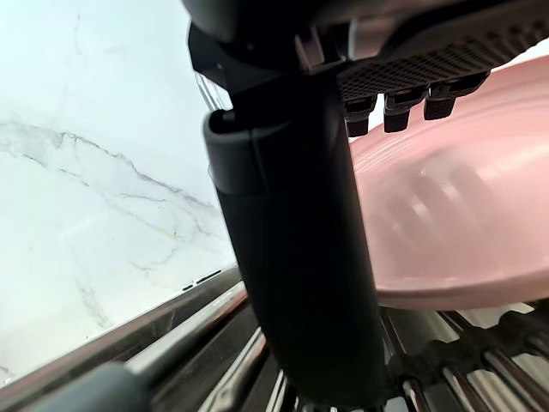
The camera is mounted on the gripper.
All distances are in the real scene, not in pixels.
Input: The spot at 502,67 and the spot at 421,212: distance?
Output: around 0.133 m
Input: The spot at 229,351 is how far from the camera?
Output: around 0.075 m
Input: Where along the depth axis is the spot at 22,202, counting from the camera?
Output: around 0.359 m
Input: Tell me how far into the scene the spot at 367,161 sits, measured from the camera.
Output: around 0.196 m
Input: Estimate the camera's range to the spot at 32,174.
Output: around 0.365 m
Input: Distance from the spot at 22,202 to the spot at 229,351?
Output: around 0.454 m
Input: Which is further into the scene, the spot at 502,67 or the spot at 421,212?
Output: the spot at 502,67
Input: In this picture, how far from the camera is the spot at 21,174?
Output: around 0.361 m
